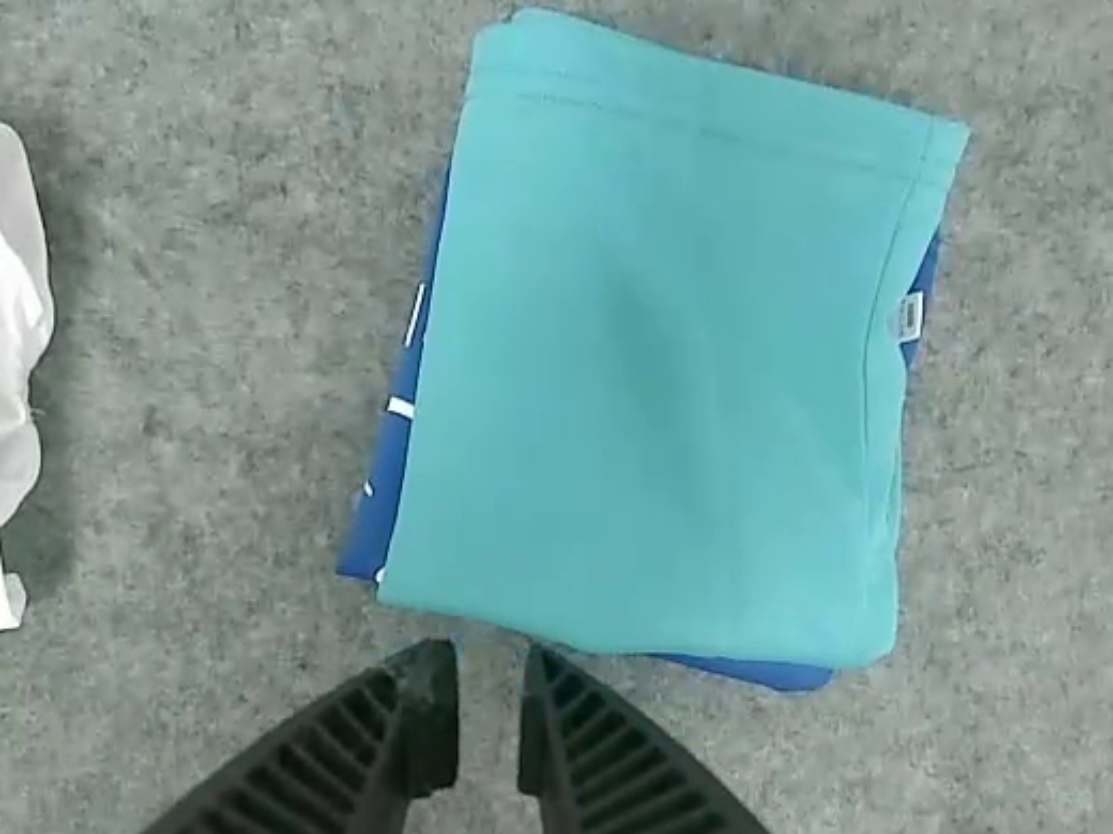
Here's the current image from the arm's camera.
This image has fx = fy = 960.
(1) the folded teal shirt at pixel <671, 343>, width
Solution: about 6 in
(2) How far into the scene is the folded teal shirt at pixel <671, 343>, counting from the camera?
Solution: about 11 in
